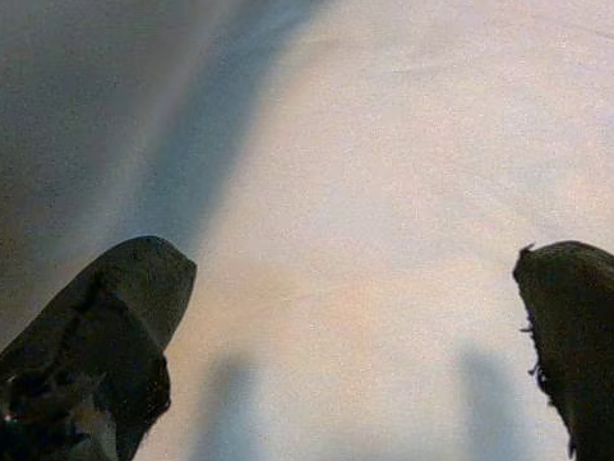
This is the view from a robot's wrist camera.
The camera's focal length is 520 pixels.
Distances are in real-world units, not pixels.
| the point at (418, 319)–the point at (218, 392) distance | 3 inches |
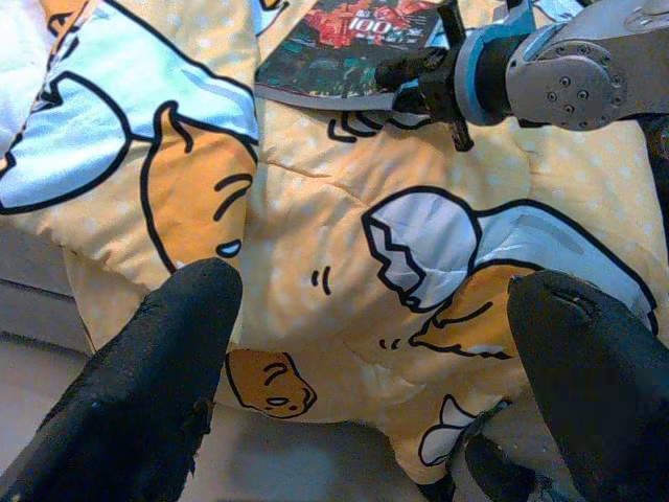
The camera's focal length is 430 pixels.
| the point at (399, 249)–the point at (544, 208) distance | 5 inches |
